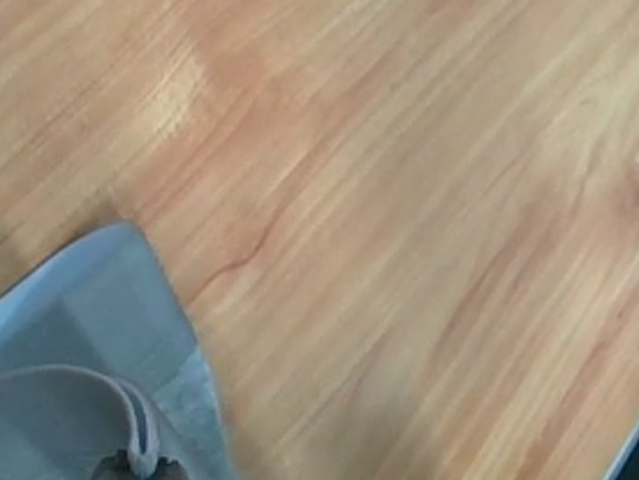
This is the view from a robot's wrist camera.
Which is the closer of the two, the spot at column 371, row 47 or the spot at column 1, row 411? spot at column 1, row 411
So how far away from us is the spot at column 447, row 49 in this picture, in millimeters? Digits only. 295
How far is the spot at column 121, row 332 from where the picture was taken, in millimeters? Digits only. 206
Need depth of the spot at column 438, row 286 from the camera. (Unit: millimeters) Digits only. 315
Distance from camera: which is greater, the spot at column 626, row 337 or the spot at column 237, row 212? spot at column 626, row 337
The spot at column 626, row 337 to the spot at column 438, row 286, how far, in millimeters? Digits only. 163
